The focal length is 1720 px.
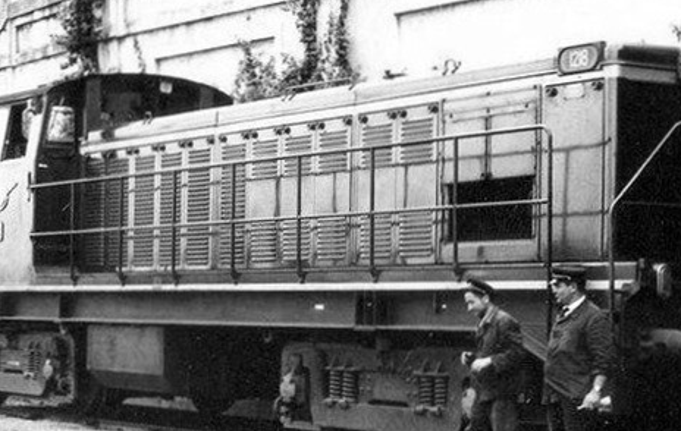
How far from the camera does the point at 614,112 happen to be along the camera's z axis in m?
12.8

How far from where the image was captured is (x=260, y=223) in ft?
52.9

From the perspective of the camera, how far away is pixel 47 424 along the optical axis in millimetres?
18808

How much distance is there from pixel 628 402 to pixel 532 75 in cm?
282

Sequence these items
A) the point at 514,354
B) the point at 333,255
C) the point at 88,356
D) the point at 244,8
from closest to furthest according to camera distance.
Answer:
1. the point at 514,354
2. the point at 333,255
3. the point at 88,356
4. the point at 244,8

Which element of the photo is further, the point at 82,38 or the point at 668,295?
the point at 82,38

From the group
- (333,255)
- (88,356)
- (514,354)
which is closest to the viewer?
(514,354)

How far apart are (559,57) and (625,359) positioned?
97.9 inches

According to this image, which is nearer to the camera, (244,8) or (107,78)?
(107,78)

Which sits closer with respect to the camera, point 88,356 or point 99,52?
point 88,356

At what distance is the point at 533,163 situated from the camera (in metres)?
13.4

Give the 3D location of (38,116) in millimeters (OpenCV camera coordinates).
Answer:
(-3261, -1071, 18492)

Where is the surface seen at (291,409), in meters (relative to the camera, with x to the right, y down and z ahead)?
(-0.45, 1.77, 15.61)

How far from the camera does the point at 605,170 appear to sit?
1289 cm

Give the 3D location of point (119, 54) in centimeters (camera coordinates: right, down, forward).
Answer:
(-340, -248, 2638)

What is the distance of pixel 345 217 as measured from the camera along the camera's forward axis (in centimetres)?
1515

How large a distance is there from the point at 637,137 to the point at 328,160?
3.51 meters

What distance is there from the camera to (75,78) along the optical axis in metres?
18.8

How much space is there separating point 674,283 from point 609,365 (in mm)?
1459

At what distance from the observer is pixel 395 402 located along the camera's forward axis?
14.5m

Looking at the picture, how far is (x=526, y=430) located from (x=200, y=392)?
184 inches

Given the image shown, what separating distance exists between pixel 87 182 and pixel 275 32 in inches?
215

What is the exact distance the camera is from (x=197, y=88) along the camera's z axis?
18952mm
